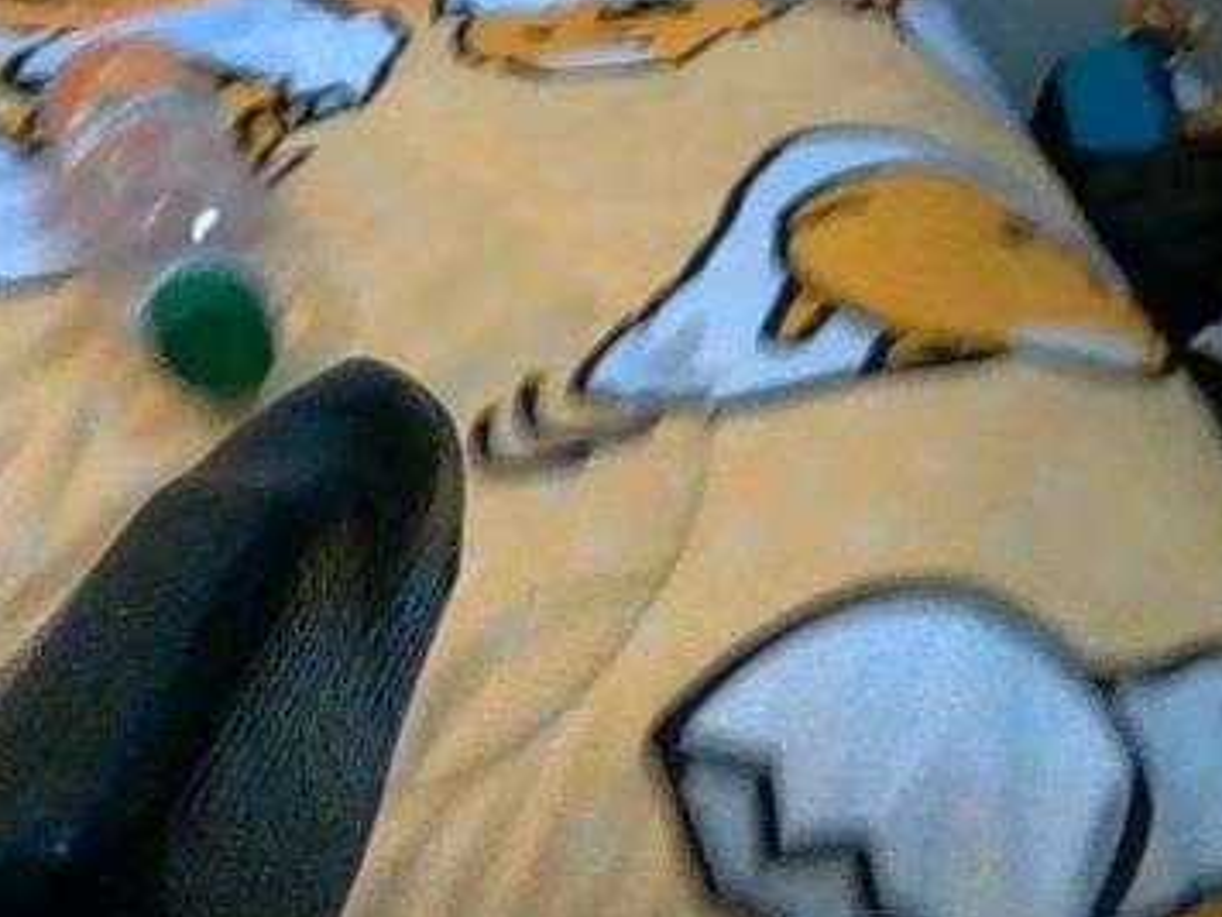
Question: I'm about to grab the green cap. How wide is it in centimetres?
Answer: approx. 3.3 cm

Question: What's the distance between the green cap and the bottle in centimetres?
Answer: approx. 8.6 cm

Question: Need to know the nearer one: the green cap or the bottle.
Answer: the green cap

